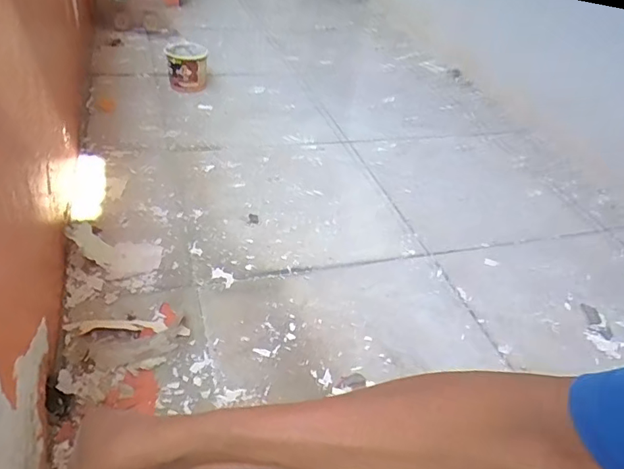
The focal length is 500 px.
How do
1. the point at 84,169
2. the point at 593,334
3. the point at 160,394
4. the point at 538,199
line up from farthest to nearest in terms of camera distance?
the point at 538,199, the point at 84,169, the point at 593,334, the point at 160,394

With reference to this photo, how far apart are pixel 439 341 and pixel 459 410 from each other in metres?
0.45

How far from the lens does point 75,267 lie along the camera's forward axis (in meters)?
0.75

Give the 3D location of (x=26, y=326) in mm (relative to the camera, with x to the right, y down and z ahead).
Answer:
(-335, 108, 585)

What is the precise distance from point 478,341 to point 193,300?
1.380 feet

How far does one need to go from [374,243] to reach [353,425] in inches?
23.59

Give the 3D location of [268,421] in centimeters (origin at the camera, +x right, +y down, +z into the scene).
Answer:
(-2.7, 11.7, 31.1)

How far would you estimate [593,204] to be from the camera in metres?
1.08

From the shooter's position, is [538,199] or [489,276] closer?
[489,276]

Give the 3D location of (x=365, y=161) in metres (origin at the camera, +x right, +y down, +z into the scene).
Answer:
(0.124, -0.170, 1.156)

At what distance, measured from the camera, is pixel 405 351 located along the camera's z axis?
692 millimetres

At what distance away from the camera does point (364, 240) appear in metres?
0.88

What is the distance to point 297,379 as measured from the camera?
64.6 cm

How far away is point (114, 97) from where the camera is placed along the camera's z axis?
1.24 m

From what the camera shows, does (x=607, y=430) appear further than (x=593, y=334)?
No

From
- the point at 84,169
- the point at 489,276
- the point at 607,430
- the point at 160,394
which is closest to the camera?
the point at 607,430

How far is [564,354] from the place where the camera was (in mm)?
727

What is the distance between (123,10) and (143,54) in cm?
23.7

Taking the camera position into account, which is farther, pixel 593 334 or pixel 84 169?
pixel 84 169

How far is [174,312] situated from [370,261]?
335 millimetres

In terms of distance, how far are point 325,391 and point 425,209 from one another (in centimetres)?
48.9

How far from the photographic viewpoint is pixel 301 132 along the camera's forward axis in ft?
4.00

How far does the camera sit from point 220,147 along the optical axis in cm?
108.9
